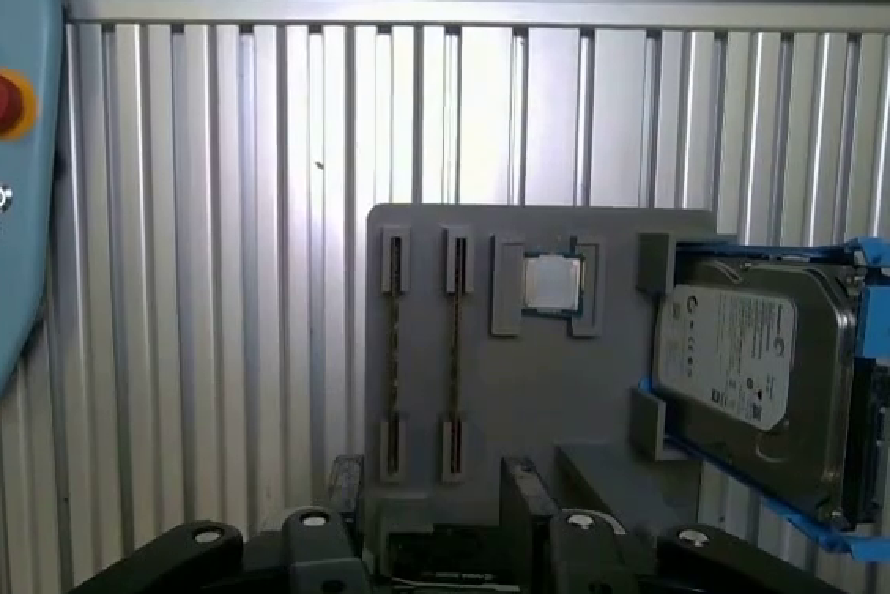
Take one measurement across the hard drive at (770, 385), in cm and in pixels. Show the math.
Real size ≈ 10.5 cm
Edges: (763, 492), (779, 250)
Apparent size = √((779 - 763)² + (492 - 250)²) = 243 px
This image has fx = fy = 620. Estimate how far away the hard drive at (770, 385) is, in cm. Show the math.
Depth = focal length · real size / apparent size = 620 · 10.5 / 243 = 26.8 cm
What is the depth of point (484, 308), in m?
0.365
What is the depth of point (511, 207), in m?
0.362
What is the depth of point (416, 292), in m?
0.364
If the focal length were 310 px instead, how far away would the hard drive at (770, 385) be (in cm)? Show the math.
Depth = focal length · real size / apparent size = 310 · 10.5 / 243 = 13.4 cm
